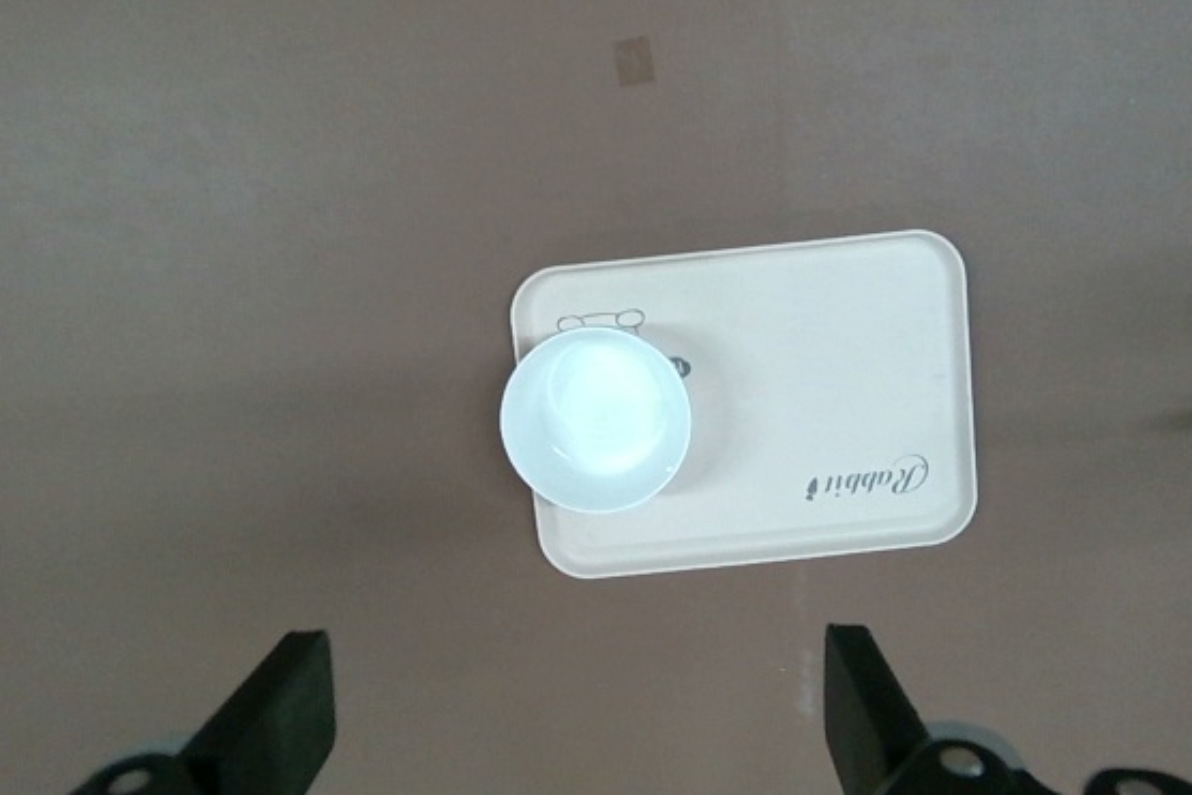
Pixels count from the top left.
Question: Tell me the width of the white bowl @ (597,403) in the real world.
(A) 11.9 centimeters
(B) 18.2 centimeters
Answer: (A)

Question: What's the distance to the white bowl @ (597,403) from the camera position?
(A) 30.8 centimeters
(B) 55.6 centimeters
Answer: (B)

